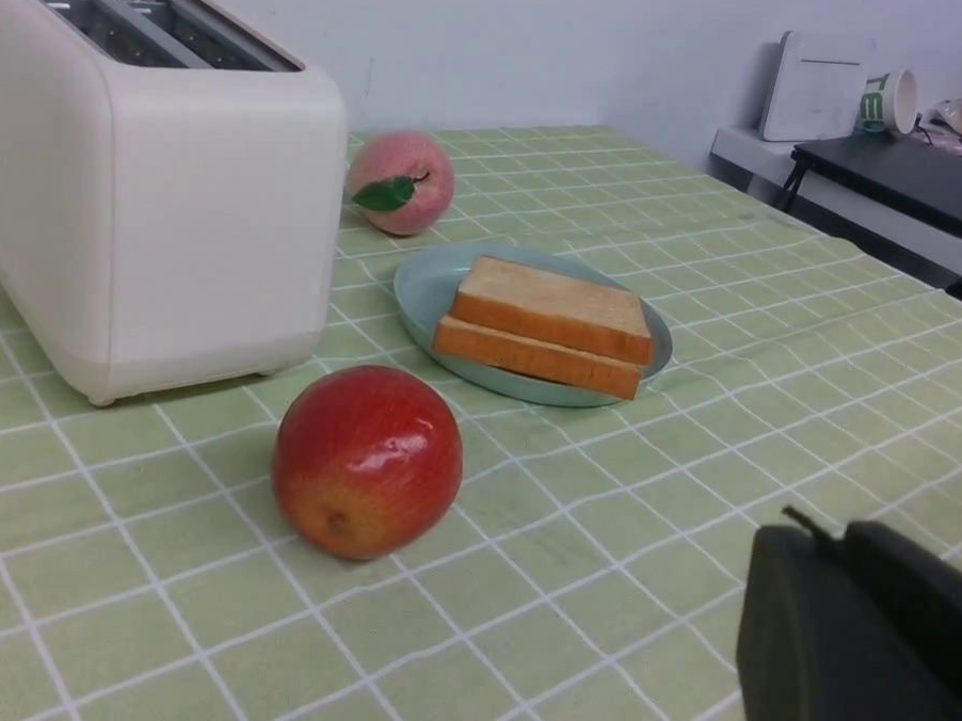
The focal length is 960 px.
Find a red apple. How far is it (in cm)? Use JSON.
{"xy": [367, 466], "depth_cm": 37.8}
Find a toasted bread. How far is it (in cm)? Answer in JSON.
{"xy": [524, 301], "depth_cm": 56.0}
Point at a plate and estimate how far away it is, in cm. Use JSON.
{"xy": [429, 276], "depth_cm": 66.2}
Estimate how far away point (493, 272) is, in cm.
60.6
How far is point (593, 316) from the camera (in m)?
0.566
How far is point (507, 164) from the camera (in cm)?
93.4
